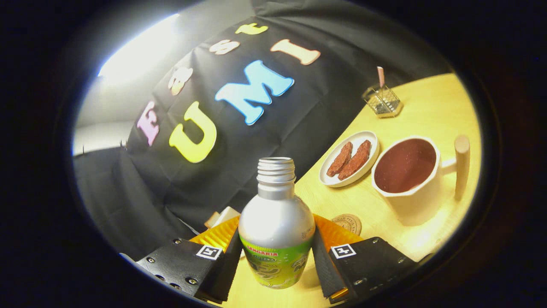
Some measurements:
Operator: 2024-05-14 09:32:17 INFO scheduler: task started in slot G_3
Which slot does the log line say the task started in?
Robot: Slot G_3
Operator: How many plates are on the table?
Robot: There is one plate on the table.
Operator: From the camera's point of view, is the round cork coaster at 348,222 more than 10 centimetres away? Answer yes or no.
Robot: Yes
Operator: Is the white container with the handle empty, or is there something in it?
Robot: It has something brown in it.
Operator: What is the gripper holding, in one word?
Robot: Bottle
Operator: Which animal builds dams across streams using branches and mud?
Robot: The beaver
